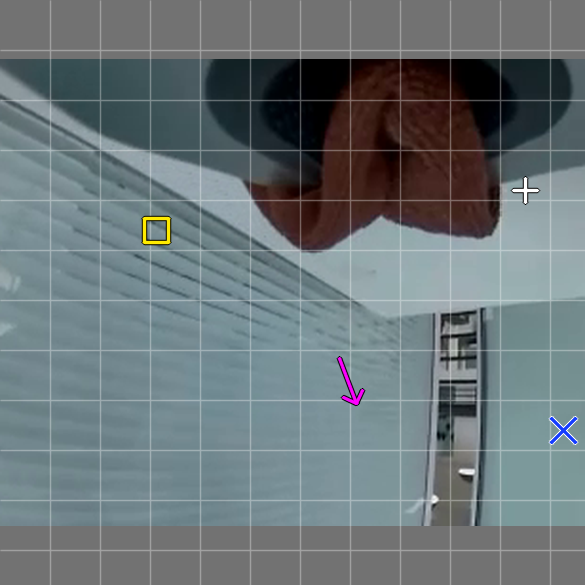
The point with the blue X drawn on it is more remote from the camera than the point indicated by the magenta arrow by 42.4cm.
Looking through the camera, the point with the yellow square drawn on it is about 35.2cm away.
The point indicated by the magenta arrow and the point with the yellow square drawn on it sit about 44.6cm from each other.
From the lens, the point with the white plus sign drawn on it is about 22.0cm away.
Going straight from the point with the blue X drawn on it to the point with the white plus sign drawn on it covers 162.5cm.
